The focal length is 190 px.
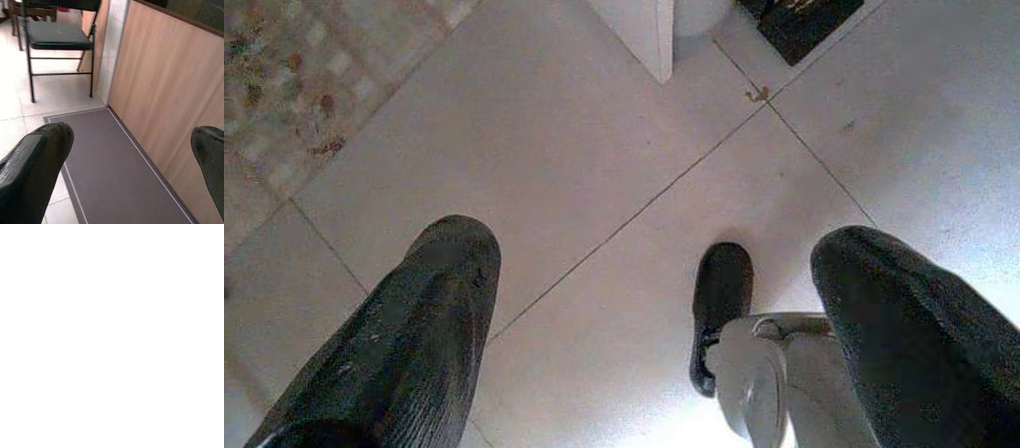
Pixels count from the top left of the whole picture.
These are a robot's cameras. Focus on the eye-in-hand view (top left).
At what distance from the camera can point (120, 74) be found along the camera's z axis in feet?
3.939

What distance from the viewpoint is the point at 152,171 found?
100.9 centimetres

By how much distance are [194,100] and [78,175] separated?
63.3cm

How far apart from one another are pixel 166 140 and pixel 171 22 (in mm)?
535

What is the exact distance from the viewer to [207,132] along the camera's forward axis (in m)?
0.086

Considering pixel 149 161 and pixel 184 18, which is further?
pixel 149 161

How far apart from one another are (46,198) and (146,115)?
3.223ft

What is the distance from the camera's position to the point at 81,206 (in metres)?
0.834

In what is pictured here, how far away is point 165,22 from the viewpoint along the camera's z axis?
0.815 meters

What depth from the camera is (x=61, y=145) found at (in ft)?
0.299

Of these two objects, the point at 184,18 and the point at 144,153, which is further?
the point at 144,153

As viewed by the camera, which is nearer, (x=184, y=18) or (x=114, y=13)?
(x=184, y=18)

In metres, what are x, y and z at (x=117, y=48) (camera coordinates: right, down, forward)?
(0.036, -0.388, 1.147)

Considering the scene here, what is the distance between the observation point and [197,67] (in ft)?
2.322

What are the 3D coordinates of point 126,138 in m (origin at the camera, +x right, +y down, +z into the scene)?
(0.089, 0.162, 1.143)

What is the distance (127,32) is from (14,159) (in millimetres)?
1103

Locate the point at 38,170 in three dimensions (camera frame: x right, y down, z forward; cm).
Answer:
(-2.6, 2.0, 6.7)

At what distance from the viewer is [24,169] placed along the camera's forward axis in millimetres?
61

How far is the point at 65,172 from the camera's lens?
93.3 centimetres

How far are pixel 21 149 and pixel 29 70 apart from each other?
126.6 cm

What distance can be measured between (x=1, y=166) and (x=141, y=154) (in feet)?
3.506
